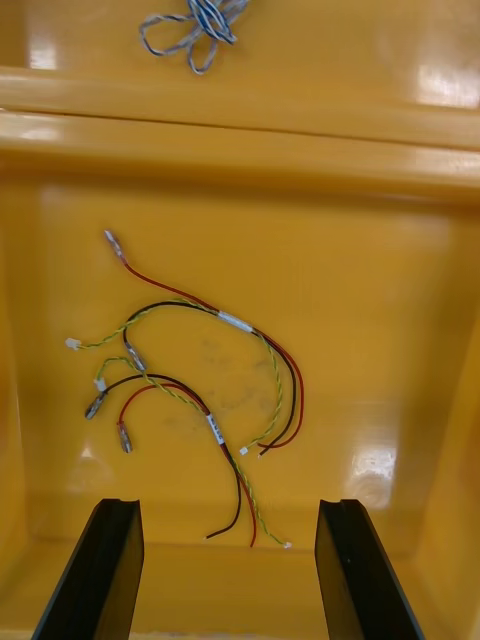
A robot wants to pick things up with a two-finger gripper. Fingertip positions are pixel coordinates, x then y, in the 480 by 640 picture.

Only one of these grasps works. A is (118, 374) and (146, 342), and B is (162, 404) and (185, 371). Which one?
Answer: B

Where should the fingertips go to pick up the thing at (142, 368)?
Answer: [[149, 397], [177, 367]]

